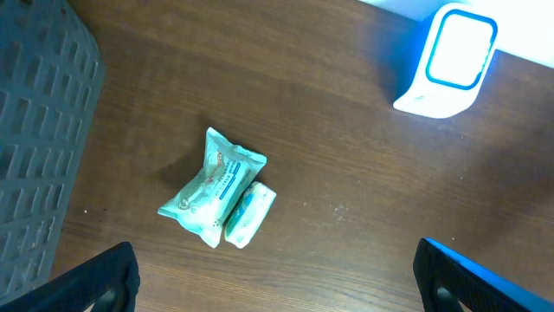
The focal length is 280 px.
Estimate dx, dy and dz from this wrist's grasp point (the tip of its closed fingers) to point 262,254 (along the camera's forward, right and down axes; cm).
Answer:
(27.5, -2.0, 9.5)

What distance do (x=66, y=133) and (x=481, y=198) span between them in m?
0.550

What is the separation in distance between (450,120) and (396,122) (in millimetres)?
87

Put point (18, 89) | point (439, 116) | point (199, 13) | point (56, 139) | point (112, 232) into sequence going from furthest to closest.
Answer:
point (439, 116) → point (199, 13) → point (112, 232) → point (56, 139) → point (18, 89)

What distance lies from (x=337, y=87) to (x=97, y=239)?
370 mm

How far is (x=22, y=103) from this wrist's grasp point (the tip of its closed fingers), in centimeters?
23.9

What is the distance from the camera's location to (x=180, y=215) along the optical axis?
0.318 meters

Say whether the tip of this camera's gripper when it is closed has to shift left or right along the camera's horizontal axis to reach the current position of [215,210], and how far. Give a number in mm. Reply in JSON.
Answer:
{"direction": "left", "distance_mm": 71}

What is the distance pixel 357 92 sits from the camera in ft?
1.320

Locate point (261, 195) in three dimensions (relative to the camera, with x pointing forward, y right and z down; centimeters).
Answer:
(32.6, -1.9, 4.5)

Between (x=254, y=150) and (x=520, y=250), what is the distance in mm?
432

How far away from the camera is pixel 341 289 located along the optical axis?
382mm

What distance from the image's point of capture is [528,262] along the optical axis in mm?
424

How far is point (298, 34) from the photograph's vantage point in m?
0.396

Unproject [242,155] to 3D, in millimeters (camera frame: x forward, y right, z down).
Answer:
(355, -45, -1)

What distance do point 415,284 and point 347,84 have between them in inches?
11.85

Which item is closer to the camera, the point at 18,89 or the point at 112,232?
the point at 18,89

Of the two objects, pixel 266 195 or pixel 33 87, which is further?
pixel 266 195

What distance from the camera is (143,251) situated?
0.350m

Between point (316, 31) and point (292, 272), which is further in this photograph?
point (316, 31)

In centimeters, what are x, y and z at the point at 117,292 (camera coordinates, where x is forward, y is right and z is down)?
(8.5, -4.9, 4.1)

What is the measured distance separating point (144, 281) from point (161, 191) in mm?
113

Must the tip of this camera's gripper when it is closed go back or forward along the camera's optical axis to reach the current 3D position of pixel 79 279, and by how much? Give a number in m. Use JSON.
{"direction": "back", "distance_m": 0.026}

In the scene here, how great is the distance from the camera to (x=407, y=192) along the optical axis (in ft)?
1.323

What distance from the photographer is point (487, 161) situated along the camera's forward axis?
42.4cm

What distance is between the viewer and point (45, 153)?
0.259m

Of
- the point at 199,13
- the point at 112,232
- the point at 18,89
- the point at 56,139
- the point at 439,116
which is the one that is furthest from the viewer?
the point at 439,116
